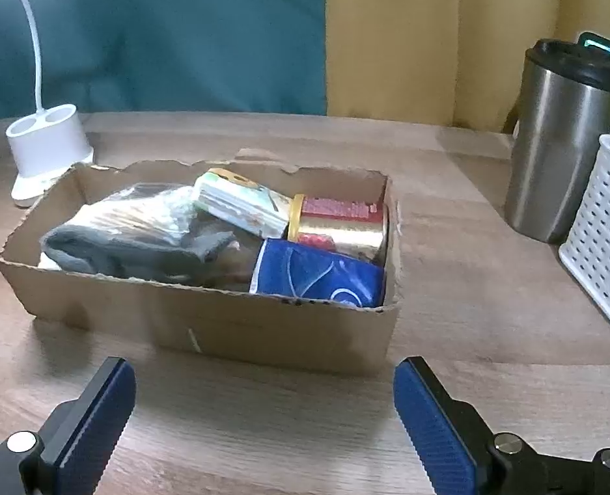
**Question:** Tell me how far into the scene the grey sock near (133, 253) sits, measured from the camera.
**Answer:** 20.3cm

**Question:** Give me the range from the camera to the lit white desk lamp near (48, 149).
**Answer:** 37.8cm

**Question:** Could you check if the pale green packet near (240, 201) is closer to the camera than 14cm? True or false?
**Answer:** false

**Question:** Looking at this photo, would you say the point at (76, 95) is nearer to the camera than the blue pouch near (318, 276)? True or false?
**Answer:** false

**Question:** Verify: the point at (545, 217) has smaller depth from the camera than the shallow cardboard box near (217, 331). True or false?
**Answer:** false

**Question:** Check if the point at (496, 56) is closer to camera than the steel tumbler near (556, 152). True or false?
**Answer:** false

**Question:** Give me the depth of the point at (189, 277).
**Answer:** 21.5cm

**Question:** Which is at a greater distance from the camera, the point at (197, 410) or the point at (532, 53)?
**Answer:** the point at (532, 53)

